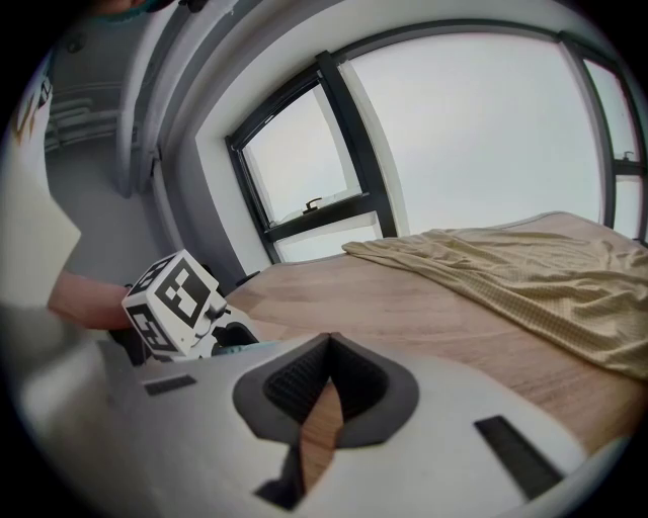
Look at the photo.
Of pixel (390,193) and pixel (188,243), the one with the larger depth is pixel (188,243).
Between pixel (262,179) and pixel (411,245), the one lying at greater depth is pixel (262,179).
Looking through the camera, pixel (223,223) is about 90 cm away.
